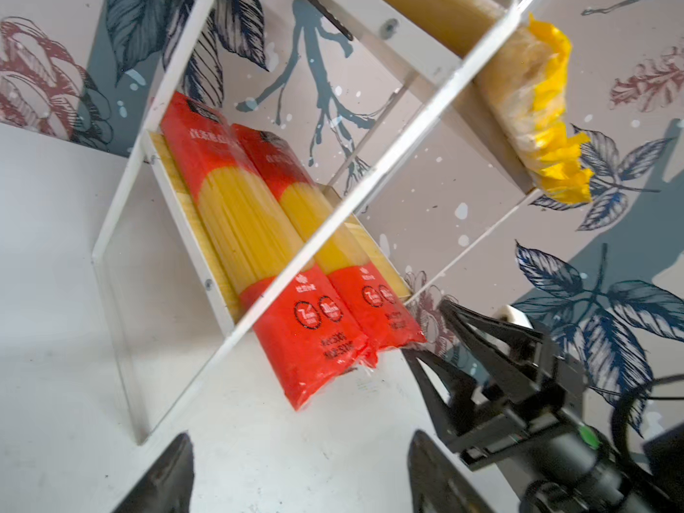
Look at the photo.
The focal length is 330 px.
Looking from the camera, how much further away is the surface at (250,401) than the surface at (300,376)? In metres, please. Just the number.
0.171
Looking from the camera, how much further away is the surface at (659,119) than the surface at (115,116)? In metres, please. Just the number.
0.119
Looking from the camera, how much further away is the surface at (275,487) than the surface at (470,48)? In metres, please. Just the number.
0.176
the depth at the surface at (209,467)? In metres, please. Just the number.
0.287
